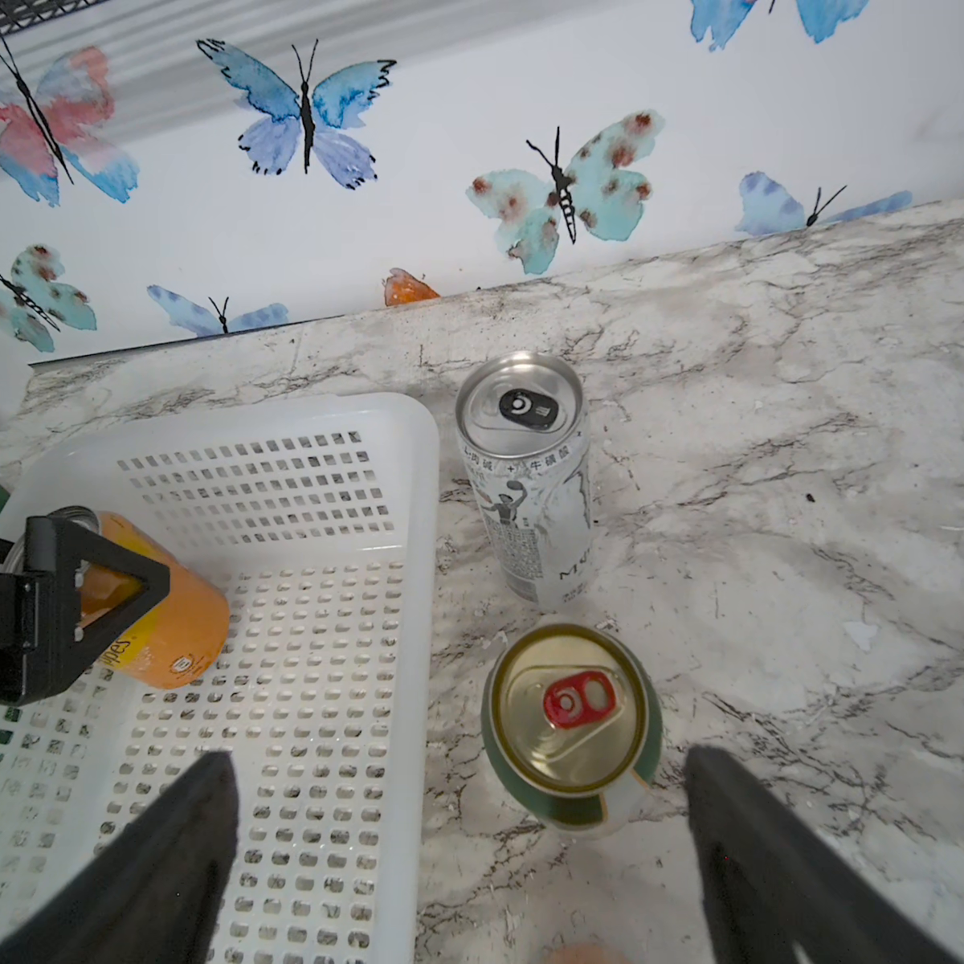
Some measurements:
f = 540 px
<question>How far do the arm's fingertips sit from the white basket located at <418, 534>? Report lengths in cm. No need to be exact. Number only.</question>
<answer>15</answer>
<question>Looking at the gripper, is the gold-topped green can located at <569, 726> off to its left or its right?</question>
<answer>right</answer>
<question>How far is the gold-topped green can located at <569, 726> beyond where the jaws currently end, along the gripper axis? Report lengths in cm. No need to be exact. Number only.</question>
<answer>7</answer>
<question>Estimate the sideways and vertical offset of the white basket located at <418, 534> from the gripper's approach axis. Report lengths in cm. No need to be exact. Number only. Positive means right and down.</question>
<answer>-2, 4</answer>
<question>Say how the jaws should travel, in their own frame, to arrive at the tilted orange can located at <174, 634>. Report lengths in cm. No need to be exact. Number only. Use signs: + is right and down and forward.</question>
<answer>-15, 12, 17</answer>
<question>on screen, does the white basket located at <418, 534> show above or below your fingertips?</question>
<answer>above</answer>
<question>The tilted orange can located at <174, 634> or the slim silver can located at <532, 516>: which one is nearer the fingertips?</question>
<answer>slim silver can</answer>
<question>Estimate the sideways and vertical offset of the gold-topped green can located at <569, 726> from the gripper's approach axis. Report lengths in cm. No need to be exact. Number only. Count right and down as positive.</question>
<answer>4, 6</answer>
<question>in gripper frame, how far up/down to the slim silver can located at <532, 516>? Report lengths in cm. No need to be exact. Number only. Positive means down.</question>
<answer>3</answer>
